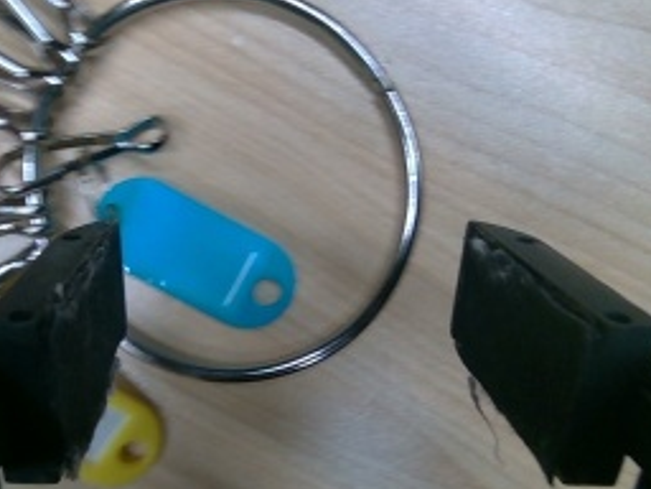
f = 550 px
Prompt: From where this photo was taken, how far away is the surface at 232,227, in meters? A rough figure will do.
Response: around 0.12 m

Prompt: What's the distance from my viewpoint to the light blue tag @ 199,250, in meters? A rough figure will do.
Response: around 0.12 m

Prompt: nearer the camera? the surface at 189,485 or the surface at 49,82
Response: the surface at 49,82

